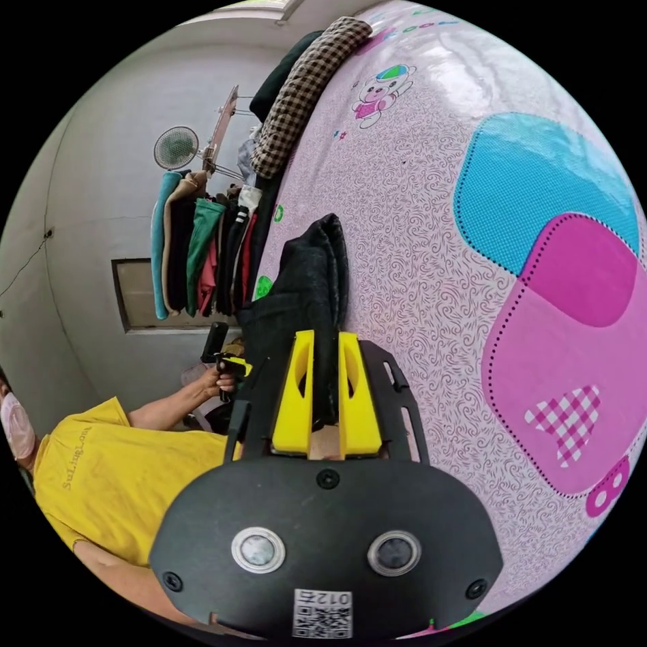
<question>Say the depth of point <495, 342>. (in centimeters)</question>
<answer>8.0</answer>
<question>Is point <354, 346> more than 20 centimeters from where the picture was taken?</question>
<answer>nope</answer>
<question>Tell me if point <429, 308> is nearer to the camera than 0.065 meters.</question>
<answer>nope</answer>
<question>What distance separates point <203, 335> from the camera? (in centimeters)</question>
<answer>217.7</answer>
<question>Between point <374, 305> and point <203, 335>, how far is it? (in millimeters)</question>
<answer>2569</answer>
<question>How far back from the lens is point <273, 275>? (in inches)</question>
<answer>16.8</answer>
